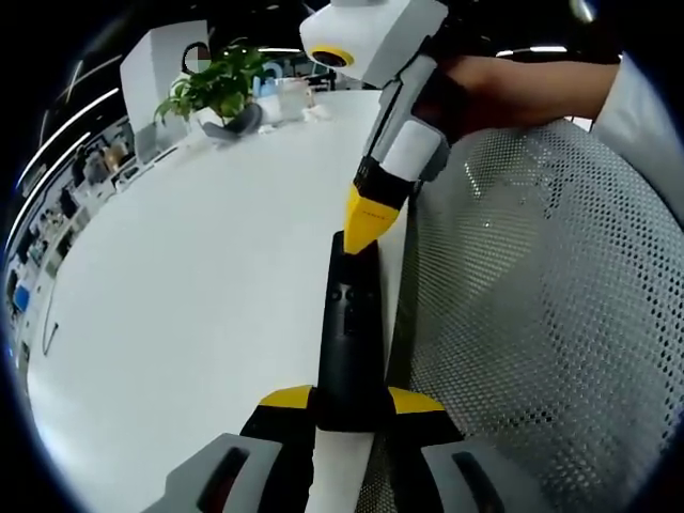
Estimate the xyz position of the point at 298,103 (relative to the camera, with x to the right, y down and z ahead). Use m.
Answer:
(-0.149, -0.463, 0.461)

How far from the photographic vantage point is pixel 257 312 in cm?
15.5

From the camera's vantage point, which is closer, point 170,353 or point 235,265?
point 170,353

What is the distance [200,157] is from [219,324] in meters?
0.531

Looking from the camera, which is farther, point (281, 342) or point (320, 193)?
point (320, 193)

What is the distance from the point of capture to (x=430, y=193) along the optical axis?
0.226 meters

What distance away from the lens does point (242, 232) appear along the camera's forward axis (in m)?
0.213

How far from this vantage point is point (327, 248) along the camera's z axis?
192 mm

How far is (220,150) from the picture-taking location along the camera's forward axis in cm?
43.2

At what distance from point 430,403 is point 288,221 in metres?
0.202

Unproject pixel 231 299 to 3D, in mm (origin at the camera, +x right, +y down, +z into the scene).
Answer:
(-99, 19, 162)

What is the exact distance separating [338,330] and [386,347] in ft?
0.109

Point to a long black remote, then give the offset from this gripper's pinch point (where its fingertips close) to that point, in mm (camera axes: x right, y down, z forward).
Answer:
(347, 331), offset (-1, -18, 4)

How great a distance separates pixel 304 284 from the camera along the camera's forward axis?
0.555ft

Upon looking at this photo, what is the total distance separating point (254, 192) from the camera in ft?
0.861

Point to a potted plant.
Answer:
(214, 90)

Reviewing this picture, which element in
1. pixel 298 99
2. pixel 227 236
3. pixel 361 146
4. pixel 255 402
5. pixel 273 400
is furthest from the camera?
pixel 298 99

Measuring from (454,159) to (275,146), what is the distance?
1.136ft

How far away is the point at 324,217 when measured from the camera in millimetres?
219
